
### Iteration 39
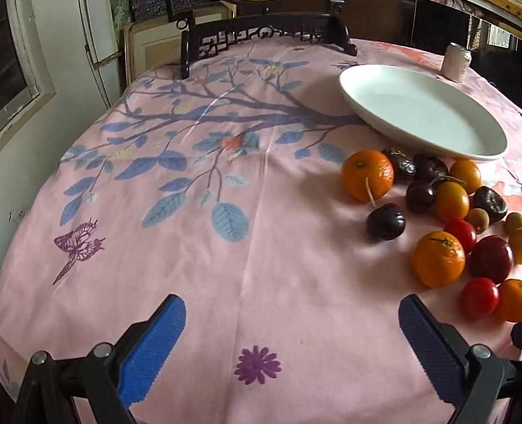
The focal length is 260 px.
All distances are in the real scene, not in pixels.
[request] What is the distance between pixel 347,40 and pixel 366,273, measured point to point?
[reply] 0.560 meters.

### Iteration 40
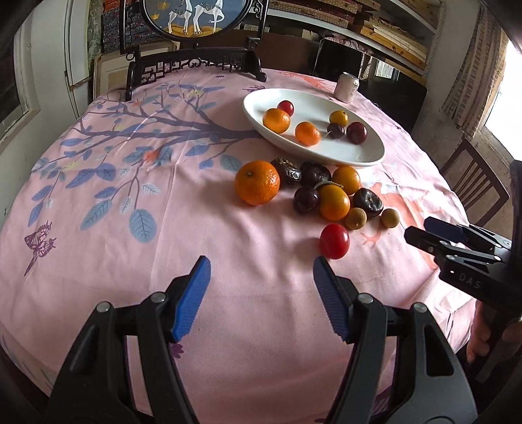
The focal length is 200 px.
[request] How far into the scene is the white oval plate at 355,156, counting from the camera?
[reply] 0.294 meters.

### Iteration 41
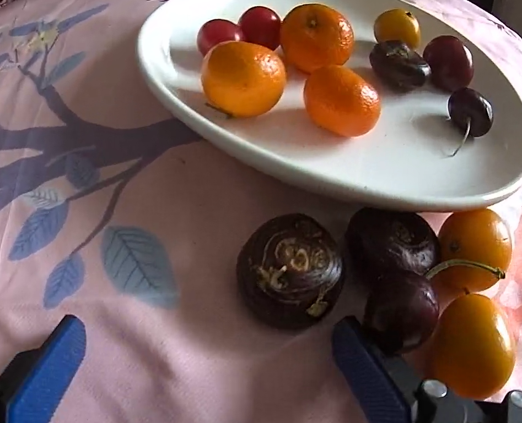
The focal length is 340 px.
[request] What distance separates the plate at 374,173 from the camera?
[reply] 0.153 meters.
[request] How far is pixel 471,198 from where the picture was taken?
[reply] 0.113 meters.
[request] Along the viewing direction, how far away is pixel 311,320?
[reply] 0.110 meters.

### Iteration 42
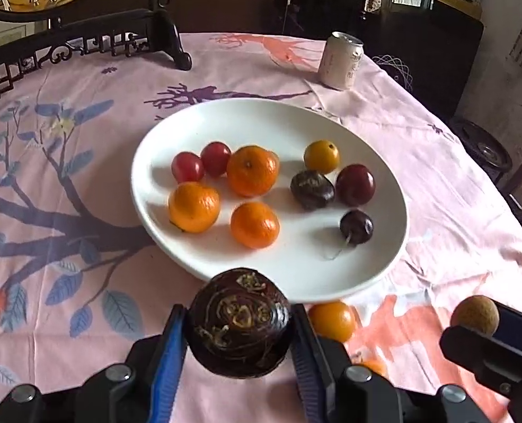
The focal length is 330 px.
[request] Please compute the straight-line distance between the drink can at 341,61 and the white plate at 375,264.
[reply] 0.363 meters.
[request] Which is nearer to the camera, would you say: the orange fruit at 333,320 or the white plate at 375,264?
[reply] The orange fruit.
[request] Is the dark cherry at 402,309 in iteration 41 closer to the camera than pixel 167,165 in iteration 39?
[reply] Yes.
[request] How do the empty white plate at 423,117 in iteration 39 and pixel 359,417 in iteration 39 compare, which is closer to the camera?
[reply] Pixel 359,417 in iteration 39.

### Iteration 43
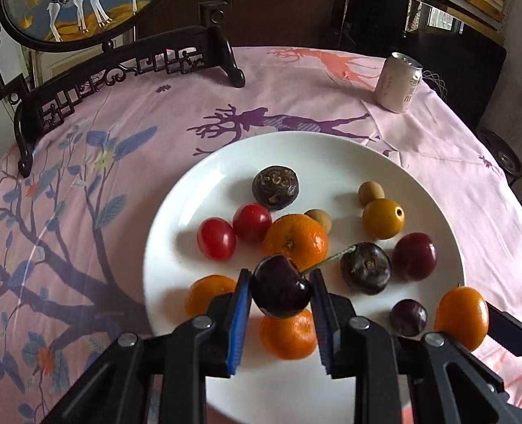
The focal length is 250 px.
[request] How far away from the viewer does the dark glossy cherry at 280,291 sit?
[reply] 0.104 meters.
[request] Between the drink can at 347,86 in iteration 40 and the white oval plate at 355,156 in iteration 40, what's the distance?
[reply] 0.334 meters.

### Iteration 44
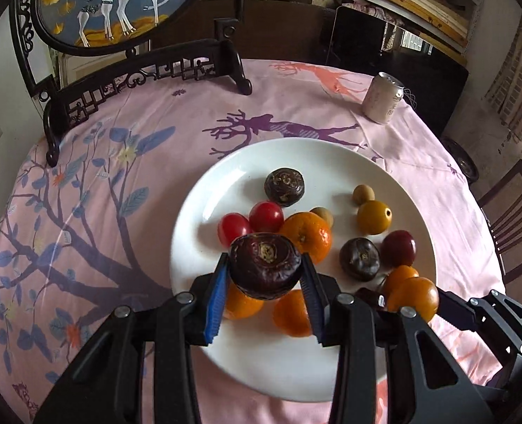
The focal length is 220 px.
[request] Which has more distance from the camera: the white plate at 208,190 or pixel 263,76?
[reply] Pixel 263,76.
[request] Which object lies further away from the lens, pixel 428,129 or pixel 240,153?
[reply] Pixel 428,129.
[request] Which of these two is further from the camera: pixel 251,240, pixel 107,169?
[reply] Pixel 107,169.
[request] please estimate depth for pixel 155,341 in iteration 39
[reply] 0.084 meters.
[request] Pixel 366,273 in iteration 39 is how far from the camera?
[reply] 0.170 meters.
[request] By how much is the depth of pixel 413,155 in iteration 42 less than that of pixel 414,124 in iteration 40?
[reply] 0.761 meters.
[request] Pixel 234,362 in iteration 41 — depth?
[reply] 0.109 meters.
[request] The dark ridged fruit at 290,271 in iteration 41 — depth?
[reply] 0.109 meters.
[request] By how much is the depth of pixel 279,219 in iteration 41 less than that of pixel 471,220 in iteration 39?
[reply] 0.050 meters.
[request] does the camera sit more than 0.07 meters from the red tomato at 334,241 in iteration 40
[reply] Yes.
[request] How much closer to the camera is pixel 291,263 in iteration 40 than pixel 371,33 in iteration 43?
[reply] 1.724 meters.
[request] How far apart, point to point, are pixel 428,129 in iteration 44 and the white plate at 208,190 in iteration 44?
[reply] 0.482 meters.
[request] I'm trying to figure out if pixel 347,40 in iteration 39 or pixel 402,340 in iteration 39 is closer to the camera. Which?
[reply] Pixel 402,340 in iteration 39.
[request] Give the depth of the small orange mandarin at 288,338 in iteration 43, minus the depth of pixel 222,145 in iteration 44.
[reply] -0.125 meters.
